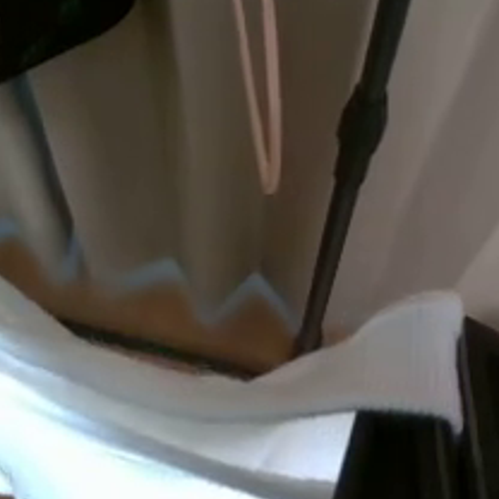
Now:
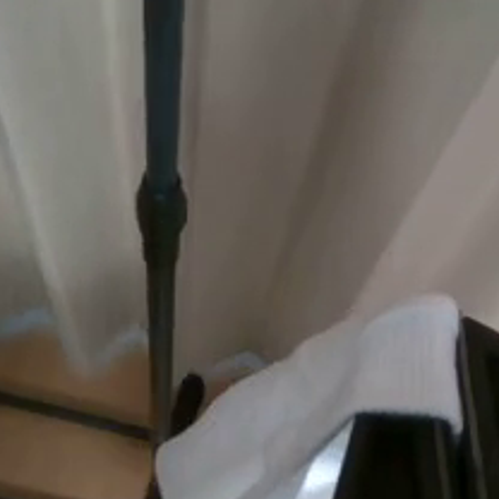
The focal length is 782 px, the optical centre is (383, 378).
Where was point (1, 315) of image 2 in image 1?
[133, 266]
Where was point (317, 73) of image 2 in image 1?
[472, 12]
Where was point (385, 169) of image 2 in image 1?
out of view
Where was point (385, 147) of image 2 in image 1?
out of view
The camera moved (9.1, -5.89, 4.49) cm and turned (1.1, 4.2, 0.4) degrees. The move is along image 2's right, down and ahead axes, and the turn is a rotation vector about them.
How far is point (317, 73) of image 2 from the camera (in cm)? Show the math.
In image 1: (472, 12)
Lens distortion: small
With the camera's turn undone = (472, 12) rotated by (-1.1, -4.2, -0.4) degrees = (411, 32)
Shift in x = 411 - 317 = 94 px
Pixels from centre = 411 - 383 = 28 px
Depth = (focal length * move right - pixels from centre * move ahead) / shift = (782 * 9.1 - 28 * 4.49) / 94 = (7116.2 - 125.72) / 94 = 6990.48 / 94 = 74.4 cm
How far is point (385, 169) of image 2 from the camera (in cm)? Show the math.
In image 1: out of view, so can't triangulate
Depth: about 77.4 cm
